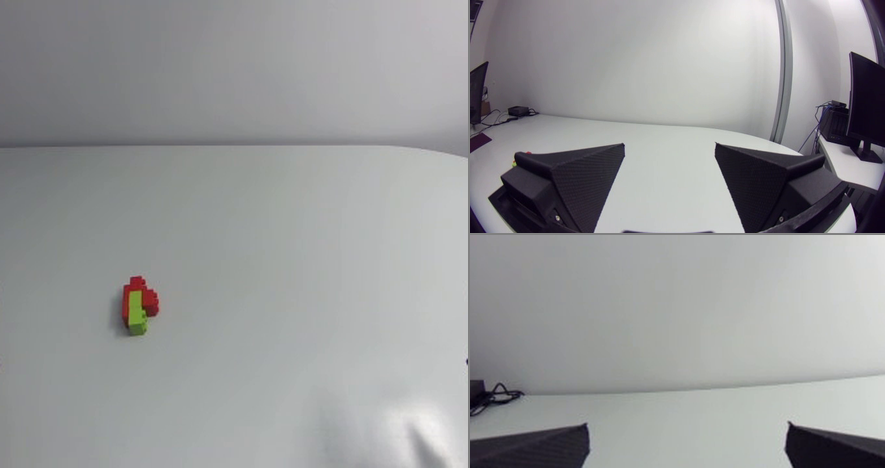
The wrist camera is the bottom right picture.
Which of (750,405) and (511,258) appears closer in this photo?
(750,405)

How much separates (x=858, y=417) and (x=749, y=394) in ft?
0.885

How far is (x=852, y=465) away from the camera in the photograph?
6.2 cm

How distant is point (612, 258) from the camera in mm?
723

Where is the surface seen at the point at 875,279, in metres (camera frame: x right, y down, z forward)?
(0.560, -0.205, 0.752)

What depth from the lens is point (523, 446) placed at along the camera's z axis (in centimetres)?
6.9

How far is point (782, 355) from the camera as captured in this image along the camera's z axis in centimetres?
78.9

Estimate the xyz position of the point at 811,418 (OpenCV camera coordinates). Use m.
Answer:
(0.261, 0.130, 0.567)

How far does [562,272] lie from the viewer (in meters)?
0.725

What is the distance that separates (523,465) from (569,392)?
769 millimetres

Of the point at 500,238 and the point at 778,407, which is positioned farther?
the point at 500,238

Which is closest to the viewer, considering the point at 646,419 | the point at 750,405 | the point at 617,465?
the point at 617,465

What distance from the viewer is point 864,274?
2.456ft

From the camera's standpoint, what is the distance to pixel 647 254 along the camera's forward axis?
0.725 m

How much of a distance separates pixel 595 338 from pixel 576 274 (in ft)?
0.542

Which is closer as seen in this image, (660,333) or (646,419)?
(646,419)

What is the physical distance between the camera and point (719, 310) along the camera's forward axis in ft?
2.493

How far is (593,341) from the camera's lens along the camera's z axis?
0.766m

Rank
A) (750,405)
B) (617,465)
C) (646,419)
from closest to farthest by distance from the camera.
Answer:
(617,465), (646,419), (750,405)

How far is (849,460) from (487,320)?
88.3 cm

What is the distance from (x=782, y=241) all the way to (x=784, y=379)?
35.7 centimetres

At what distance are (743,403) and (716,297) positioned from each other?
25.9cm

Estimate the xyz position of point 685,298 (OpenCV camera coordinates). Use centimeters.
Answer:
(1.8, -12.6, 75.1)
